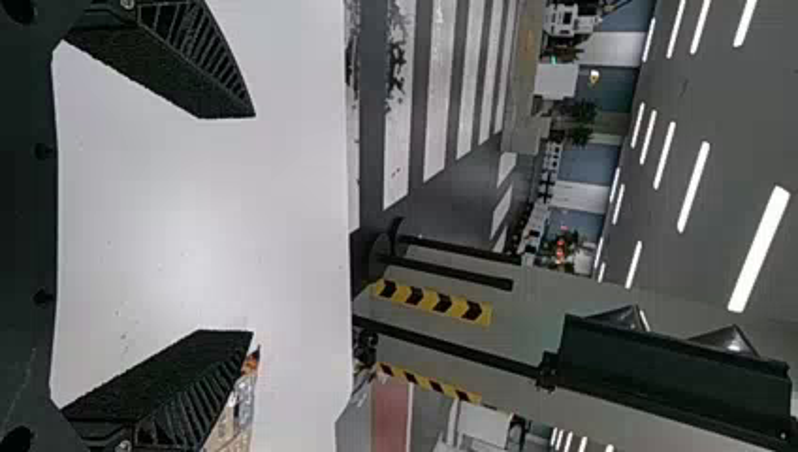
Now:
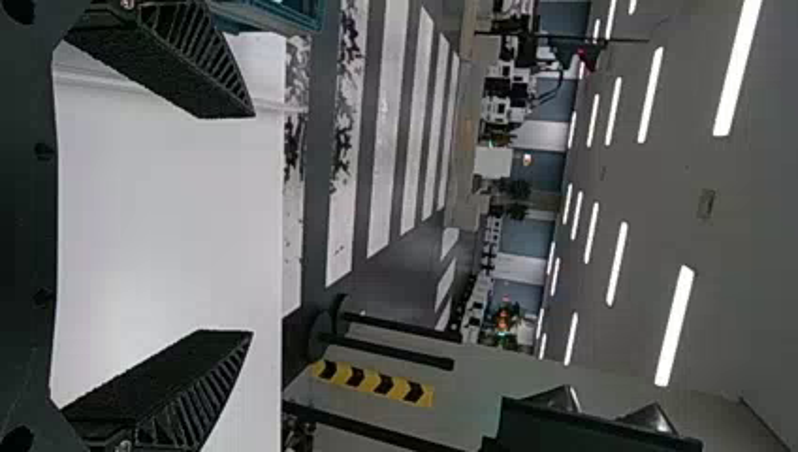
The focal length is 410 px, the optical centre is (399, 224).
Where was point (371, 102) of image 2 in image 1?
[426, 12]
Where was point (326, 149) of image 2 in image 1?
[380, 65]
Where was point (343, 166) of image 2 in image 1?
[398, 84]
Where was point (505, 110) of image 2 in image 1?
[572, 19]
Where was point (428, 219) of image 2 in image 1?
[484, 143]
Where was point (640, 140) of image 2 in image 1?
[737, 43]
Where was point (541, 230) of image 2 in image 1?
[605, 155]
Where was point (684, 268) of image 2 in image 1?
[777, 189]
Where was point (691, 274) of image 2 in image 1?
[786, 196]
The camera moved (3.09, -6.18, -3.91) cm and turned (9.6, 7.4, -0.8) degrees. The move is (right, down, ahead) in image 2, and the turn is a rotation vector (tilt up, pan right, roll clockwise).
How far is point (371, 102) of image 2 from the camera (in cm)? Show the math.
Match in image 1: (426, 12)
Lens distortion: small
Without the rotation = (426, 12) rotated by (-9.6, -7.4, 0.8) degrees = (375, 93)
Shift in y = 93 − 102 = -9 px, too small to triangulate
Estimated depth ≈ 297.1 cm
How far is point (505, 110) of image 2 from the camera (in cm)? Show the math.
Match in image 1: (572, 19)
Lens distortion: small
Without the rotation = (572, 19) rotated by (-9.6, -7.4, 0.8) degrees = (506, 107)
Shift in y = 107 − 110 = -3 px, too small to triangulate
Estimated depth ≈ 874.7 cm
